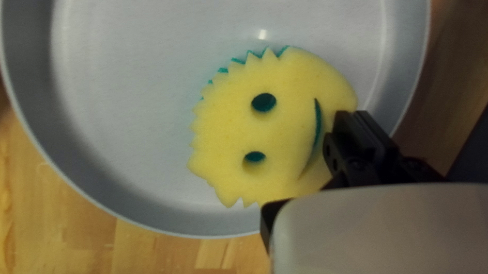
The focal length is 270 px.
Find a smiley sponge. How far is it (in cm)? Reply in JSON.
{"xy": [275, 96], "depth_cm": 15.5}
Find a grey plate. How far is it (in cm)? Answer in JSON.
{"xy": [110, 61], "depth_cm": 16.6}
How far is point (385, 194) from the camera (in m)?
0.08
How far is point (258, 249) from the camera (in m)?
0.26
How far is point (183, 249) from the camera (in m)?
0.24
